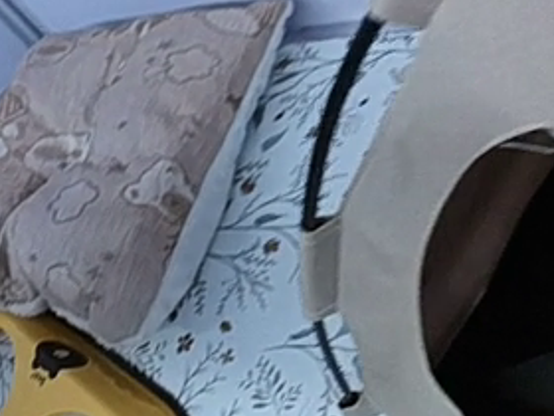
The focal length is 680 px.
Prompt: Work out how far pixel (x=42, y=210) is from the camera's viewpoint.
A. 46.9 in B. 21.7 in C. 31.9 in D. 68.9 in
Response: B

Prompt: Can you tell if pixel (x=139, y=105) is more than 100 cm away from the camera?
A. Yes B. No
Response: B

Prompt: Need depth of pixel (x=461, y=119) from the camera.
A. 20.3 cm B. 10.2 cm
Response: A

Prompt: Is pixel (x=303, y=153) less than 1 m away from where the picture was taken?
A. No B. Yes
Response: B

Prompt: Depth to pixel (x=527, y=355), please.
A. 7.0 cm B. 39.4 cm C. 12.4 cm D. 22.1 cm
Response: B

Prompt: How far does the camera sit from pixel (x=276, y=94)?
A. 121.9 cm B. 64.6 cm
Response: B

